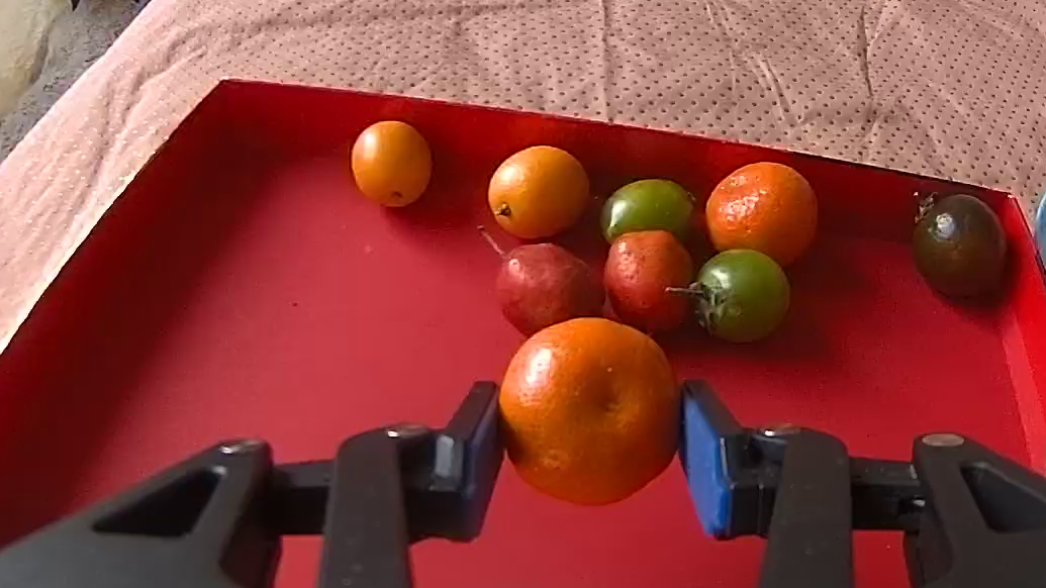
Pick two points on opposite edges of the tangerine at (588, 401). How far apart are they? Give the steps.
Physical size ≈ 3.7 cm
Opposite edges: (585, 317), (592, 504)
Apparent size = √((592 - 585)² + (504 - 317)²) = 187 px
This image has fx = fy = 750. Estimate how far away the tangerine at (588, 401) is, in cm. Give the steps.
Distance = focal length · physical size / apparent size = 750 · 3.7 / 187 = 14.8 cm
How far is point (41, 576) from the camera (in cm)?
5.4
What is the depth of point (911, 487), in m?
0.089
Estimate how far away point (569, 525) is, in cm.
19.8
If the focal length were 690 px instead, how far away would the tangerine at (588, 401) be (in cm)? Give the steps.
Distance = focal length · physical size / apparent size = 690 · 3.7 / 187 = 13.7 cm
